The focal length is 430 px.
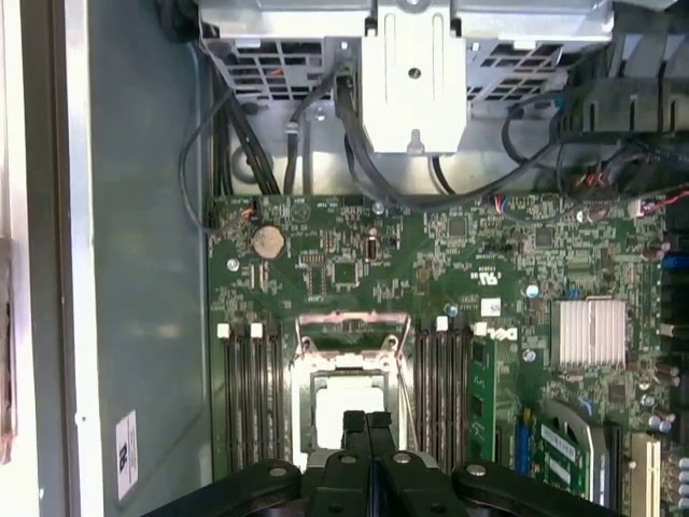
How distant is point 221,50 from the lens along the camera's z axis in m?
0.205

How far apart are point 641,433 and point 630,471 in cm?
2.6

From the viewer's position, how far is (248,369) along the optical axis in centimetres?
27.6

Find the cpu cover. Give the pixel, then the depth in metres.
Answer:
(350, 402), 0.272 metres

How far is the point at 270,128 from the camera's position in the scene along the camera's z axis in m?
0.290

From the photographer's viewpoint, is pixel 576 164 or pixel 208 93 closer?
pixel 208 93

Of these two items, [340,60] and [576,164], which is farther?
[576,164]

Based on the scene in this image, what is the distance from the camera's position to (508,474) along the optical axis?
4.11 inches

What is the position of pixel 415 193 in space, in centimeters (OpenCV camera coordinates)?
(5.0, -4.8, 29.0)

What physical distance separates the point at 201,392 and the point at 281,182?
146 mm

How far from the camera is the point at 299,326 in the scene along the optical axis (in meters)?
0.279

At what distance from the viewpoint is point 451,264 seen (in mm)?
281

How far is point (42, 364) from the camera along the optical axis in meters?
0.127

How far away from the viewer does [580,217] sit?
0.282 m

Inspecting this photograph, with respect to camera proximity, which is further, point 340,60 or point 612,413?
point 612,413

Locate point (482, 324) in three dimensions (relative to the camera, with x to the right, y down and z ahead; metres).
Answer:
(0.086, 0.038, 0.262)

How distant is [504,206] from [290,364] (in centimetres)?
16.8

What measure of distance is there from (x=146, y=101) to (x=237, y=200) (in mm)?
92
